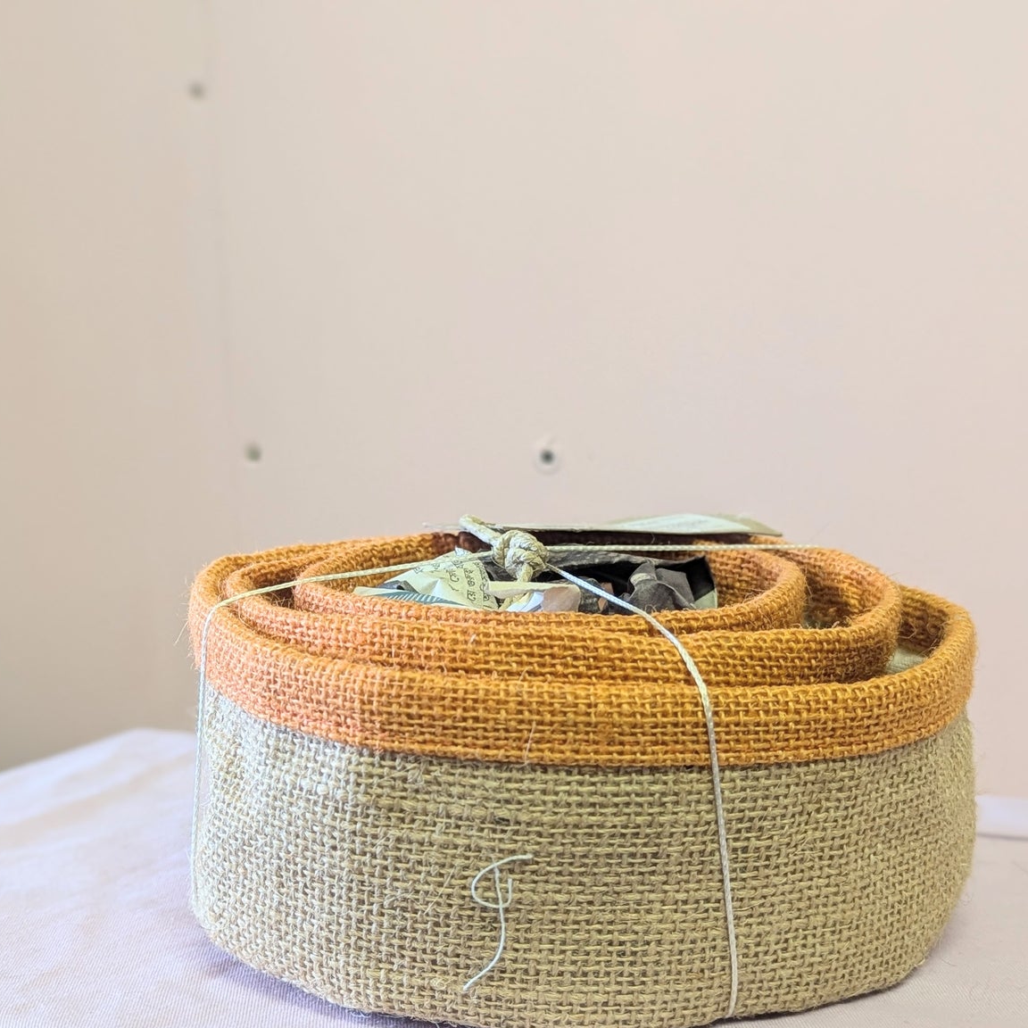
i need the depth for the spot at pixel (878,839)
Report lengths in centimetres.
59.0
What distance is there between the burlap basket at (584,792) and the spot at pixel (878,839)? Report lengths in centimetres.
10.4
How far apart, point to point, are the spot at pixel (758,893) and the spot at pixel (544,975)? Report lengths in centimetres.
7.3
